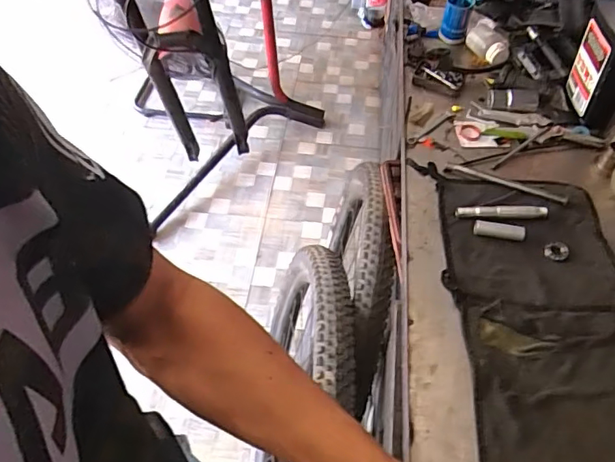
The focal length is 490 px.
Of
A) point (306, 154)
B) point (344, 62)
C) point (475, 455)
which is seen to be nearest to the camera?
point (475, 455)

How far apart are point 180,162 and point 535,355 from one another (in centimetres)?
160.8

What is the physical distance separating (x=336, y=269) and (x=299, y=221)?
813 mm

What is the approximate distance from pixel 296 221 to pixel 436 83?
36.62 inches

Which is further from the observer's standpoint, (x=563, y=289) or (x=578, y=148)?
(x=578, y=148)

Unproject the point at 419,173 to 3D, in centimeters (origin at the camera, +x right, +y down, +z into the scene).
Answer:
(16.7, -8.5, 71.1)

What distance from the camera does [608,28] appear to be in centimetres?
63.3

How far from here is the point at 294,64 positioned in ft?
7.03

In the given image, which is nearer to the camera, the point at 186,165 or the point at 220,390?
the point at 220,390

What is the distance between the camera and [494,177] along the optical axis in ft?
2.30

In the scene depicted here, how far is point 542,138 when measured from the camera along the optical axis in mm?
737

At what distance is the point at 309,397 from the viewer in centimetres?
38.0

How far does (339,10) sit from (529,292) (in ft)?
7.15

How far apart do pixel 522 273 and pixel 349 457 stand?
1.186 ft

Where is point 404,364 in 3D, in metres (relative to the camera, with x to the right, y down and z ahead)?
(0.112, 0.150, 0.570)

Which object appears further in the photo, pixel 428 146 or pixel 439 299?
pixel 428 146

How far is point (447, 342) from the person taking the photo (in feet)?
1.86

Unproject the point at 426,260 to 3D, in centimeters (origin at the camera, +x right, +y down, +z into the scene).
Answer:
(15.5, 3.7, 63.1)

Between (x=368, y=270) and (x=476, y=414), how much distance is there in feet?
1.15

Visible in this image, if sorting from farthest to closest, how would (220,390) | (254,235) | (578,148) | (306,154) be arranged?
(306,154) > (254,235) > (578,148) > (220,390)

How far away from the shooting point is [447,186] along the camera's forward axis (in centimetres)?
69.8

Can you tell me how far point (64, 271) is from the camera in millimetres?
264

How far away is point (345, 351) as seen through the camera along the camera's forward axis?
0.76 m
